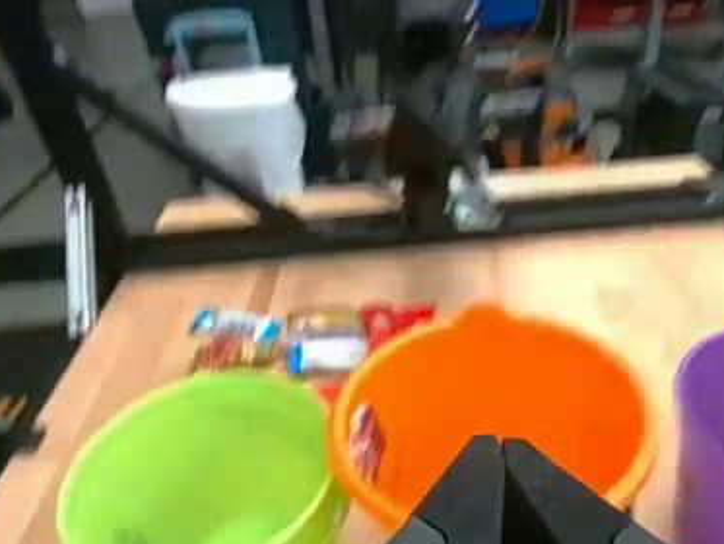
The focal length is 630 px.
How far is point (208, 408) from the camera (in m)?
0.39
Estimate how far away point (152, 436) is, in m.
0.38
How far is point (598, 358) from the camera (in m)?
0.36
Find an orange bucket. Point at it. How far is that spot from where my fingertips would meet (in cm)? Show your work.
Where the fingertips would meet: at (504, 462), depth ~ 10.9 cm
Orange bucket: at (501, 375), depth ~ 39.8 cm
Forward = object depth - fingertip depth = 39.8 - 10.9 = 28.9 cm
Right of the fingertips ~ 2.6 cm
Down from the fingertips ~ -0.5 cm
Total distance = sqrt(forward**2 + right**2 + down**2) = sqrt(28.9**2 + 2.6**2 + (-0.5)**2) = 29.0 cm
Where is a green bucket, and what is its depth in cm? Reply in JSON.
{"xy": [202, 504], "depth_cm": 41.4}
